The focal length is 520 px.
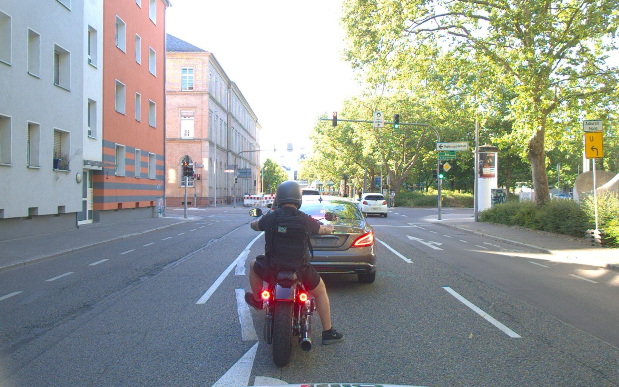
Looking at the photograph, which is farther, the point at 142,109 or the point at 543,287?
the point at 142,109

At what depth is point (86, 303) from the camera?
741cm

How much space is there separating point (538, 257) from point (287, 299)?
10763 mm

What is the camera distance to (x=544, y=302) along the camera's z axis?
7566 mm

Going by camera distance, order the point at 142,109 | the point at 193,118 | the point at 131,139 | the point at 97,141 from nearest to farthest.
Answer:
the point at 97,141 → the point at 131,139 → the point at 142,109 → the point at 193,118

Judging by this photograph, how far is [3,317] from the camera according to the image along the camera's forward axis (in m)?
6.61

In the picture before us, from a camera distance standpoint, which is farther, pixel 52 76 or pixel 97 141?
pixel 97 141

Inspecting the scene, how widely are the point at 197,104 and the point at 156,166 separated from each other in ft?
64.7

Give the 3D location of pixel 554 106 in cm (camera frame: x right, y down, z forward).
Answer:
(984, -326, 2136)

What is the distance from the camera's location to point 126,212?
988 inches

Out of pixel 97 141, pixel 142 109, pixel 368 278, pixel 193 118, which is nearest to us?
pixel 368 278

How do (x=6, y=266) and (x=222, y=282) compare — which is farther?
(x=6, y=266)

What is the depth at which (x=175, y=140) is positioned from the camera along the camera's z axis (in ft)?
157

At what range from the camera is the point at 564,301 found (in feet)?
24.8

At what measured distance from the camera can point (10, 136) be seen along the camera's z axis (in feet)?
49.1

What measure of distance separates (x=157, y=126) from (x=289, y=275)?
87.9 ft

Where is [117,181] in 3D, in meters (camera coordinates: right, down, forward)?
(-8.83, -0.37, 23.30)

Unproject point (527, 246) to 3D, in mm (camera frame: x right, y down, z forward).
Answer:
(6613, 1653, 16153)

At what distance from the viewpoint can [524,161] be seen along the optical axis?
81.2 feet

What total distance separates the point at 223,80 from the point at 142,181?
31.9 meters

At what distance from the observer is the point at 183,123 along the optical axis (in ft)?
160

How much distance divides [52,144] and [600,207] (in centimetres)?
1752

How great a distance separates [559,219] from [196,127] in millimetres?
36537
